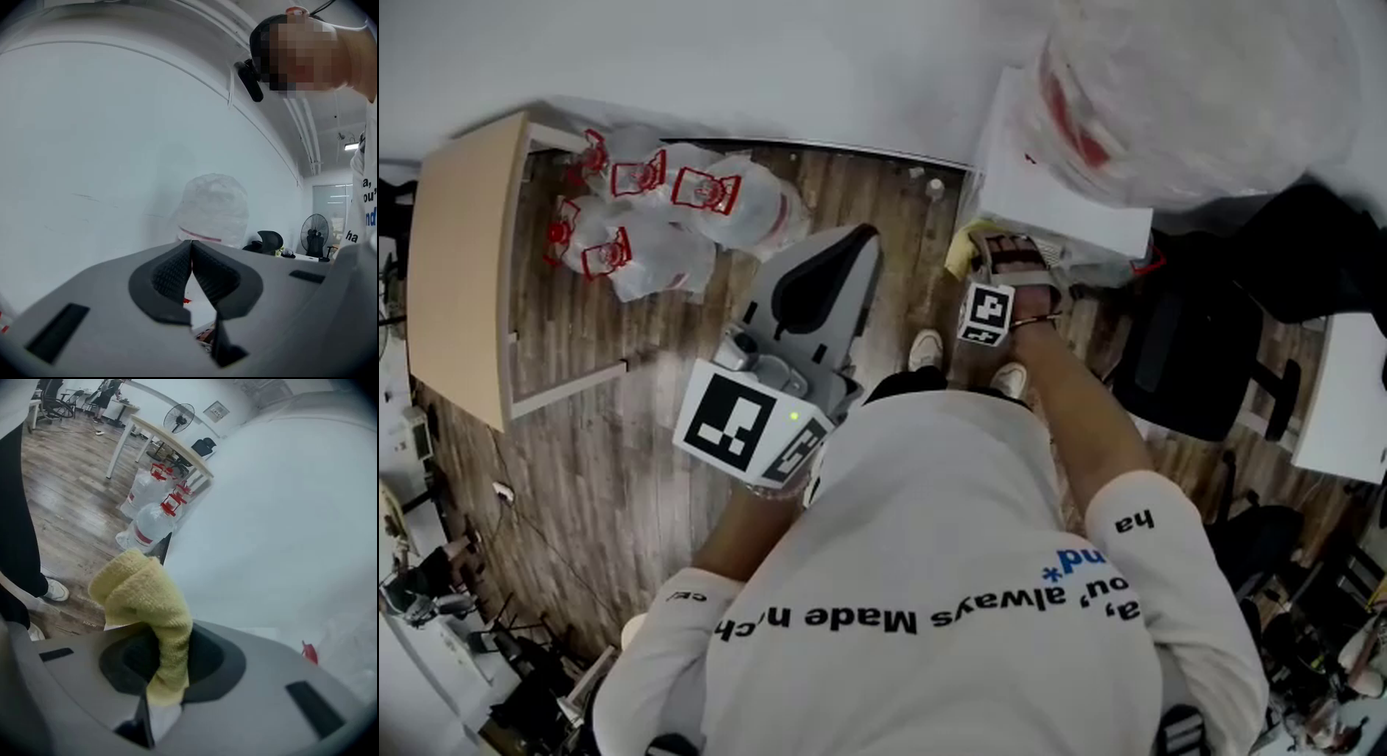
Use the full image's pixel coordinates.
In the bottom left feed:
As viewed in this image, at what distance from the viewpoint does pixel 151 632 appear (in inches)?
3.04

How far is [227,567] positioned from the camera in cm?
47.7

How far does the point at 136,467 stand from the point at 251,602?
2.196 metres

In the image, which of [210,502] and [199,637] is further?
[210,502]

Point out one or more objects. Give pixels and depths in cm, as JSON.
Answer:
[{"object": "yellow cloth", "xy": [151, 608], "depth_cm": 7.2}]

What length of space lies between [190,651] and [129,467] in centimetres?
209.6

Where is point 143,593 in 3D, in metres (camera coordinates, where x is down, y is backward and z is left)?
(0.017, -0.071, 0.030)

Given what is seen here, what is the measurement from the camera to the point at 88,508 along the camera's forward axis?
2.170 ft

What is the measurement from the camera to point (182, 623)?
0.260ft

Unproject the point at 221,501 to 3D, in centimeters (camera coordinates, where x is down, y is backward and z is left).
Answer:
(-48.3, -76.0, -25.2)

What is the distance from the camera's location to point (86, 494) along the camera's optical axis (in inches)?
26.04

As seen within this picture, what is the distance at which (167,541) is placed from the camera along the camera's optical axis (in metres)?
1.169

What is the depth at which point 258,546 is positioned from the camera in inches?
16.22

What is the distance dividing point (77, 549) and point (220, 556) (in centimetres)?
91.3

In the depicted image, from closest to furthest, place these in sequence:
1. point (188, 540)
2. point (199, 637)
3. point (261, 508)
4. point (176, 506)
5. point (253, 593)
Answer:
point (199, 637), point (253, 593), point (261, 508), point (176, 506), point (188, 540)

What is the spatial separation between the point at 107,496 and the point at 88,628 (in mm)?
1164

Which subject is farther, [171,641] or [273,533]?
[273,533]

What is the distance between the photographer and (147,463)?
154.6 centimetres
